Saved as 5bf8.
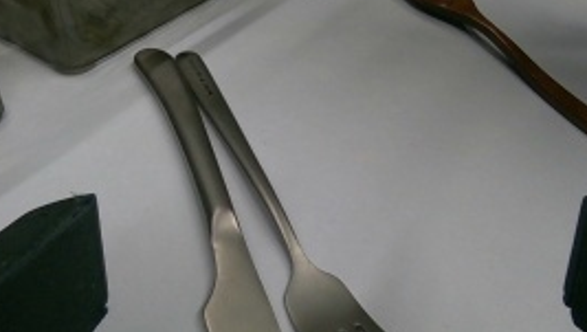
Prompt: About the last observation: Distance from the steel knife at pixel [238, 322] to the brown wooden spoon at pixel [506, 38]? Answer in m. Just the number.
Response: 0.238

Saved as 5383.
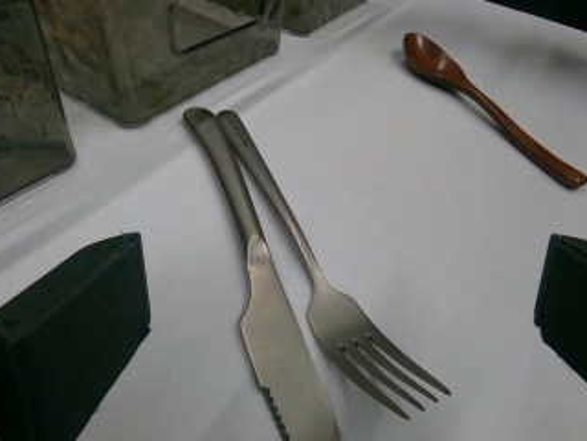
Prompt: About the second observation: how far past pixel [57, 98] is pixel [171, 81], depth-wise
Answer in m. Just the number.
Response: 0.051

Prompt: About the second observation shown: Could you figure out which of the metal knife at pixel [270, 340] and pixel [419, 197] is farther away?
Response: pixel [419, 197]

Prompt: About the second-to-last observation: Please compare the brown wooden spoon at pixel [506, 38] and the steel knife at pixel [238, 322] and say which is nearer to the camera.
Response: steel knife

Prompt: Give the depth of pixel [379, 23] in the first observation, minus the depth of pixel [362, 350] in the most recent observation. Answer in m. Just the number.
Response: 0.148

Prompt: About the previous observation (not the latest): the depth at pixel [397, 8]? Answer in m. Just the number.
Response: 0.318

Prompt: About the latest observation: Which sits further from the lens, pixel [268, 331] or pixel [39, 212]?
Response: pixel [39, 212]

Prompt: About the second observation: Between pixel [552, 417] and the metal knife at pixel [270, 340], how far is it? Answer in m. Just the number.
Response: 0.109

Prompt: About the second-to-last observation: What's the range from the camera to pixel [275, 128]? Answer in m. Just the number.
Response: 0.217

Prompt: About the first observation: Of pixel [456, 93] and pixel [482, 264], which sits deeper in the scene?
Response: pixel [456, 93]

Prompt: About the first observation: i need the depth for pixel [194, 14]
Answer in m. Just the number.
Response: 0.272

